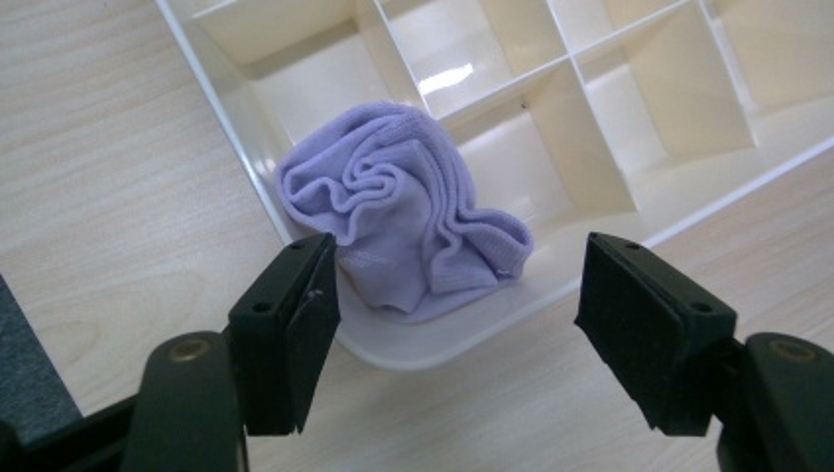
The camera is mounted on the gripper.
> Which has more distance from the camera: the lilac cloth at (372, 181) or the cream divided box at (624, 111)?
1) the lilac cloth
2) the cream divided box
2
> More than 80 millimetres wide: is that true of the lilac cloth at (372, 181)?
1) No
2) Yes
1
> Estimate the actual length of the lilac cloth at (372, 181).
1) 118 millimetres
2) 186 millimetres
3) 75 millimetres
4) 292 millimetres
3
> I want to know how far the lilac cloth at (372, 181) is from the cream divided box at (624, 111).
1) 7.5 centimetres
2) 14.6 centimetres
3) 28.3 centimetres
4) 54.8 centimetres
2
